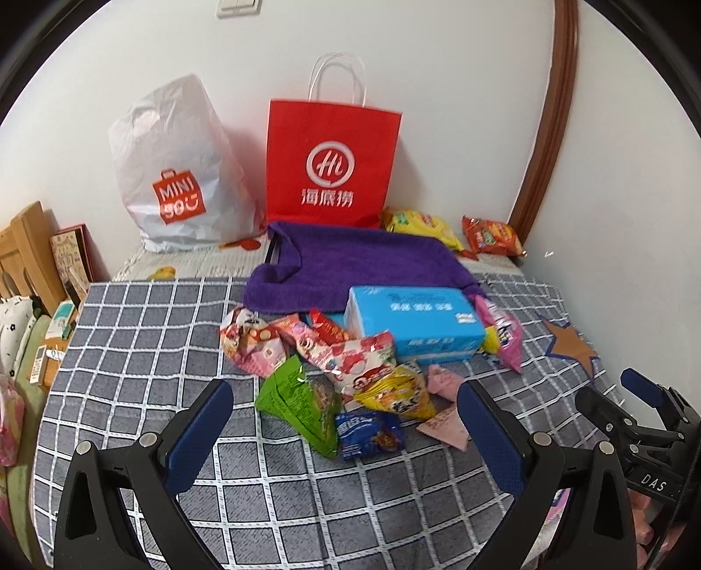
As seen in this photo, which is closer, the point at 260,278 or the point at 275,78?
the point at 260,278

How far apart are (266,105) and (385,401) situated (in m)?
0.557

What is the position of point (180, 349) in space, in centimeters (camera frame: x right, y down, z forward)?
(-19.3, 5.2, 27.2)

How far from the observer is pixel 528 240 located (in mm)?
664

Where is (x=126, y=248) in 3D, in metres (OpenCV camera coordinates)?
(-0.603, -0.155, 0.551)

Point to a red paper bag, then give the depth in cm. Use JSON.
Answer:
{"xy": [331, 166], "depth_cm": 43.7}

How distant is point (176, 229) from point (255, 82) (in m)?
0.330

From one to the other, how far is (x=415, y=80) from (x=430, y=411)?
2.015 ft

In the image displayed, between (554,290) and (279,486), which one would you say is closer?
(279,486)

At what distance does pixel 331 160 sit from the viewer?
1.410ft

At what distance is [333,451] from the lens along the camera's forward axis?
20.9 cm

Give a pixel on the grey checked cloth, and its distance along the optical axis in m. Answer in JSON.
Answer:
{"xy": [132, 351], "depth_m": 0.254}

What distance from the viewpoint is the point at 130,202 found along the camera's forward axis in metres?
0.354

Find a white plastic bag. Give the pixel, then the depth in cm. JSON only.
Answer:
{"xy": [175, 170], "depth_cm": 33.5}

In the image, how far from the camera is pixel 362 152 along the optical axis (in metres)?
0.425

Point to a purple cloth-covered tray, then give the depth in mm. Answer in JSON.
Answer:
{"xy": [351, 262], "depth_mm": 464}

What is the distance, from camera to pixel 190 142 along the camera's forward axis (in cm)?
30.8

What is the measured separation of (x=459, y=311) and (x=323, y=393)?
0.621 ft

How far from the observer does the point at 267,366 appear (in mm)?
259

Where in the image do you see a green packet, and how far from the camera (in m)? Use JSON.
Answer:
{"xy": [302, 404], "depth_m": 0.206}

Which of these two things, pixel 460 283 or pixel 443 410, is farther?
pixel 460 283

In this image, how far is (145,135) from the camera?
26.3 centimetres
